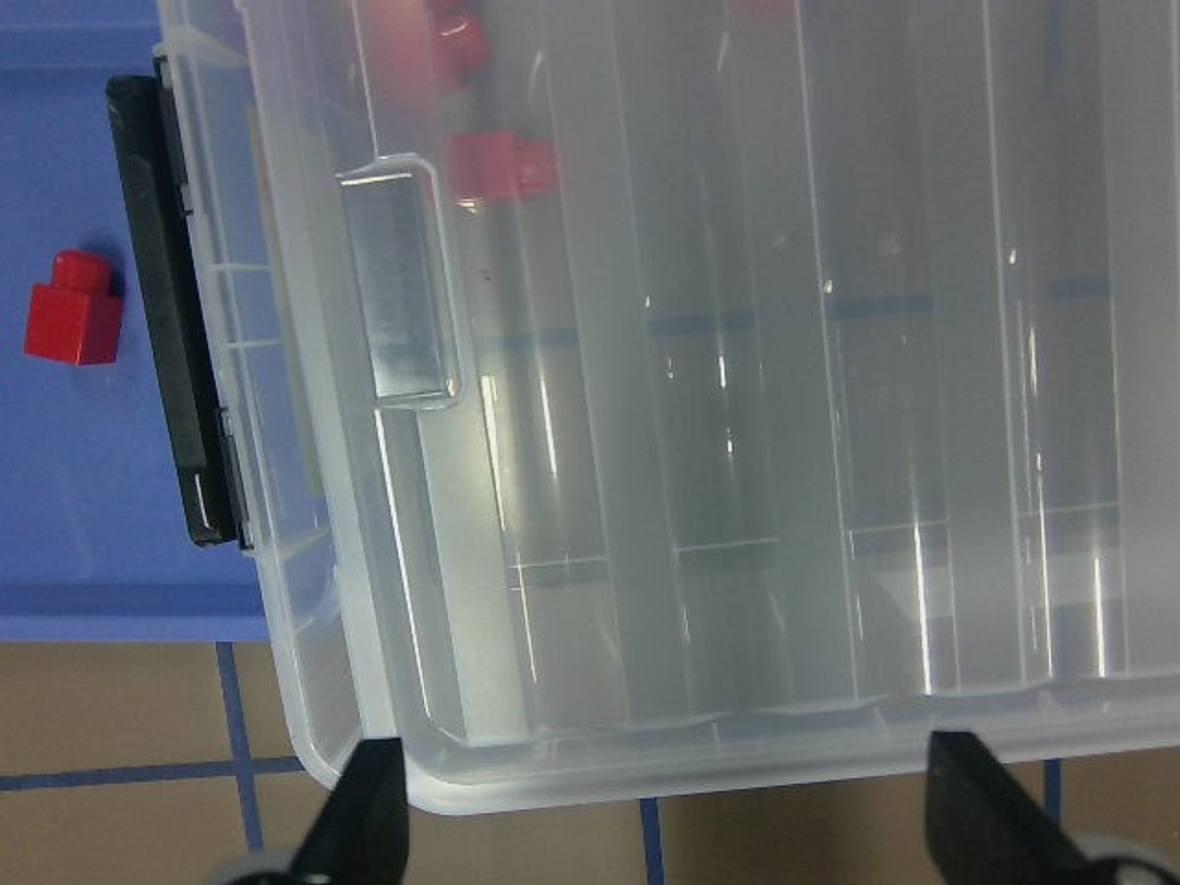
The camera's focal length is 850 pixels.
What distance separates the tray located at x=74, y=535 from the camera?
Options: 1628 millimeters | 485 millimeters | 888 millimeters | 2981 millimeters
485 millimeters
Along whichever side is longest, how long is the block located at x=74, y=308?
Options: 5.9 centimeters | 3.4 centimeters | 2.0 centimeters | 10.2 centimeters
5.9 centimeters
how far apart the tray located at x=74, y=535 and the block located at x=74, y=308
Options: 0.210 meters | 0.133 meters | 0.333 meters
0.133 meters
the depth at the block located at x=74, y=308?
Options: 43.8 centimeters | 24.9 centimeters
43.8 centimeters
